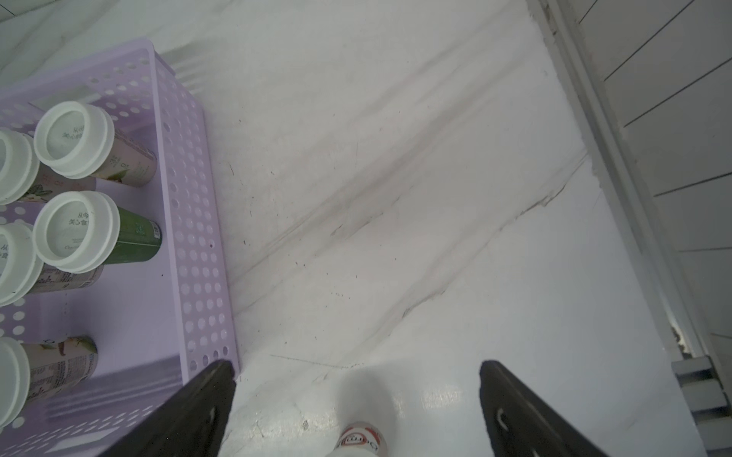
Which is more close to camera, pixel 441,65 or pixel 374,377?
pixel 374,377
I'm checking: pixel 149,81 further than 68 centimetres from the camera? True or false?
false
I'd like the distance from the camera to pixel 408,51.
30.3 centimetres
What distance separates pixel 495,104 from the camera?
28.1 centimetres
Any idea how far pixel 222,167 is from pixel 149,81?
10.8 centimetres
